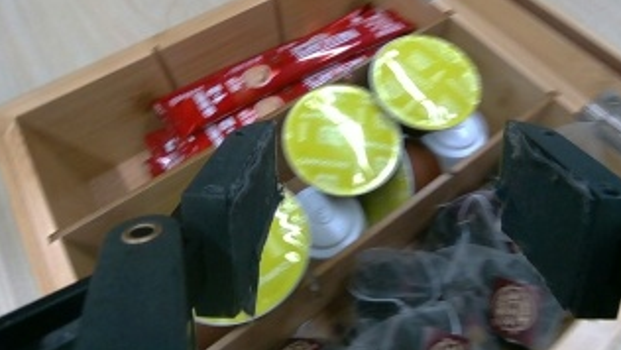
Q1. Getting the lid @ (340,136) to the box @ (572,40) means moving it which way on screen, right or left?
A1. right

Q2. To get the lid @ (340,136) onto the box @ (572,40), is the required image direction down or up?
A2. up

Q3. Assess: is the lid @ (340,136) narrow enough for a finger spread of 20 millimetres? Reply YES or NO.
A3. NO

